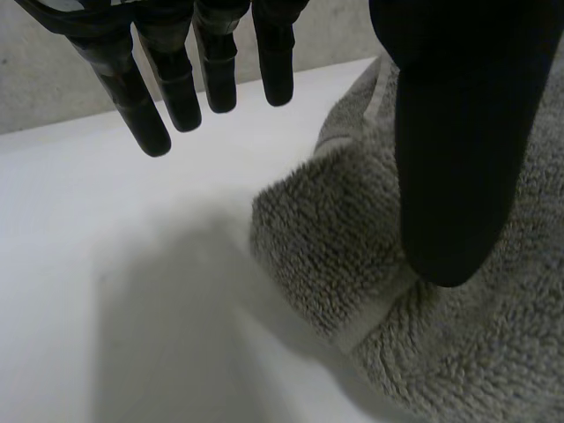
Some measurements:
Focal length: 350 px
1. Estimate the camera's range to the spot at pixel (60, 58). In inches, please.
21.4 inches
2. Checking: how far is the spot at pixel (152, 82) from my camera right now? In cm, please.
62.0 centimetres
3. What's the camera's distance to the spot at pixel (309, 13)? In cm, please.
72.2 centimetres
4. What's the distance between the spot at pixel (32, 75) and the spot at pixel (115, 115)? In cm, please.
12.8 centimetres
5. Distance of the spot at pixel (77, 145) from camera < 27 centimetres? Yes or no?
no
